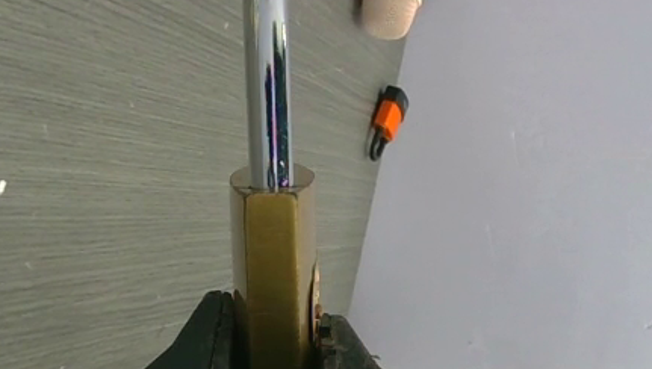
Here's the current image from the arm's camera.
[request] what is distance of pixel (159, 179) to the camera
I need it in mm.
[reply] Looks like 342 millimeters.
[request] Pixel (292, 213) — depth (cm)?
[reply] Depth: 10.7 centimeters.
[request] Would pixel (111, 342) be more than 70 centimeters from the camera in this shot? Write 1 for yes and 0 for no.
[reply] 0
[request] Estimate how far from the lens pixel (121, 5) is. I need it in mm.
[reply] About 293 millimeters from the camera.
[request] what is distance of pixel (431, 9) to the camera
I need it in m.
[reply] Its depth is about 0.763 meters.
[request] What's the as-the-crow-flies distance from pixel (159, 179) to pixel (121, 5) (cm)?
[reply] The distance is about 9.0 centimeters.
